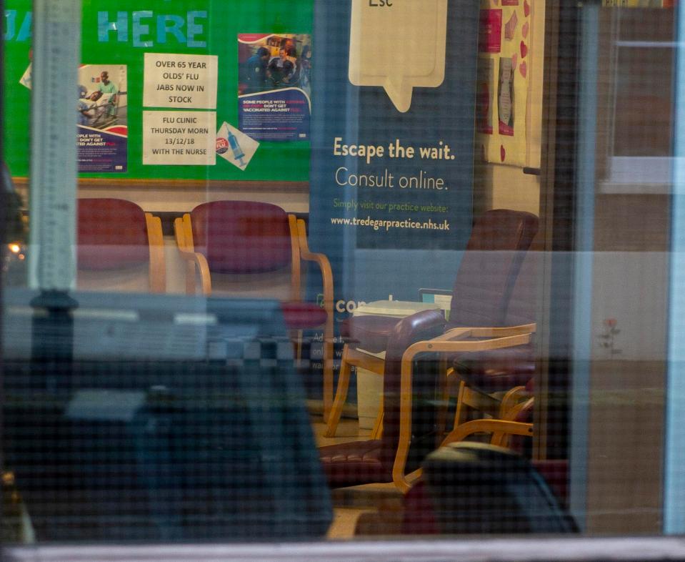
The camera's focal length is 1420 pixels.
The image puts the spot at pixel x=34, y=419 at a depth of 394 centimeters.
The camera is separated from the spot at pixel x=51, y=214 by 390 centimeters.
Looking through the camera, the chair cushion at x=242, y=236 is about 498 centimeters away.
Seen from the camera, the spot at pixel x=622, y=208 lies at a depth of 420 centimeters.
